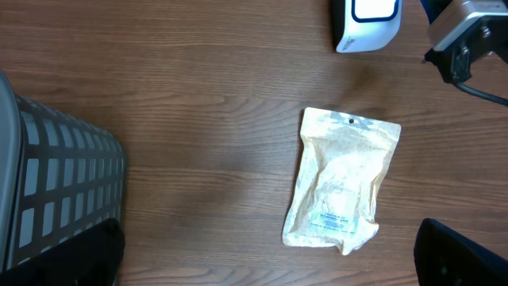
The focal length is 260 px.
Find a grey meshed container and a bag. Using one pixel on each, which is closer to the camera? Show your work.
Grey meshed container: at (64, 159), depth ≈ 22.4 cm
Bag: at (350, 141), depth ≈ 42.2 cm
Comparison: 22.4 < 42.2
Answer: grey meshed container
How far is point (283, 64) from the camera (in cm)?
44.3
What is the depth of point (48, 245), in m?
0.21
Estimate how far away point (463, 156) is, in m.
0.46
